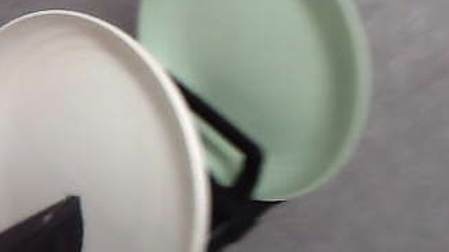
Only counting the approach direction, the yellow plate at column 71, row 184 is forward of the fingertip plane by 0.230 m.
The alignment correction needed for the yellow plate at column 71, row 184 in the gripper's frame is 0.139 m left and 0.122 m down.
